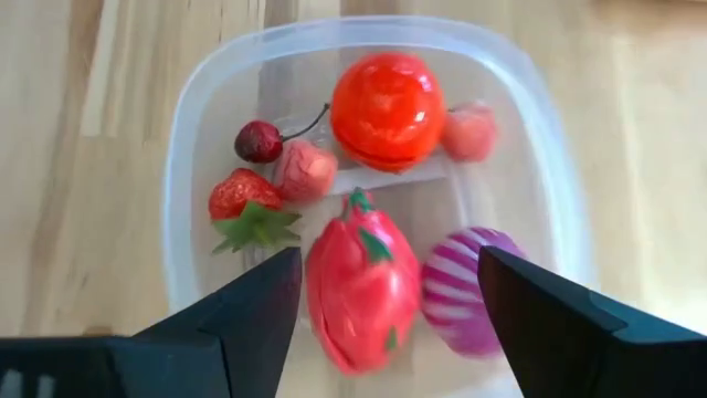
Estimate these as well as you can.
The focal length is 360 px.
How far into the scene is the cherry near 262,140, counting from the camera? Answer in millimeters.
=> 167 millimeters from the camera.
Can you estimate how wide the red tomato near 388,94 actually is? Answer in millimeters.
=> Probably around 50 millimeters.
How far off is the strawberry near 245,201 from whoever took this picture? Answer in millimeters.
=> Approximately 155 millimeters.
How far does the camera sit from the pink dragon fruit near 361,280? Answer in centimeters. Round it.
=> Estimated at 13 centimeters.
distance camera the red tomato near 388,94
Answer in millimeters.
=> Close to 151 millimeters.
